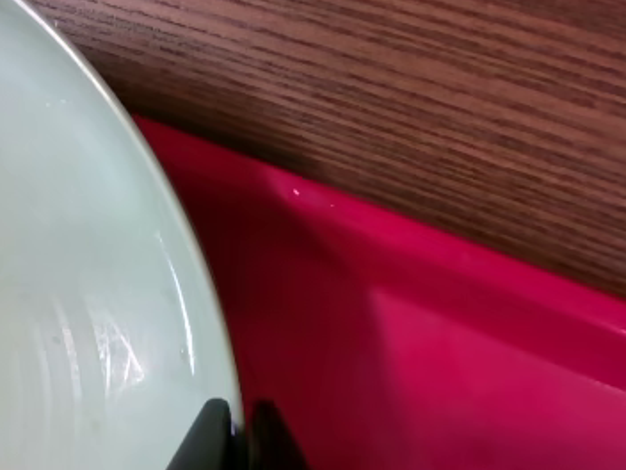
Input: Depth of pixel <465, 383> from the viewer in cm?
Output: 11.5 cm.
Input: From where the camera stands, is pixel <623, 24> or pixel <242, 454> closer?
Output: Pixel <242, 454>.
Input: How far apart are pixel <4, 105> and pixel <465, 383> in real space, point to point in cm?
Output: 10.3 cm.
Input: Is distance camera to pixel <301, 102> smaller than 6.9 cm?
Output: No.
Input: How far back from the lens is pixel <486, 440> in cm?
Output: 11.5 cm.
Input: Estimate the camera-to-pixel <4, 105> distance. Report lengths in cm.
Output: 10.3 cm.
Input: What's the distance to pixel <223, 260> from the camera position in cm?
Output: 12.0 cm.
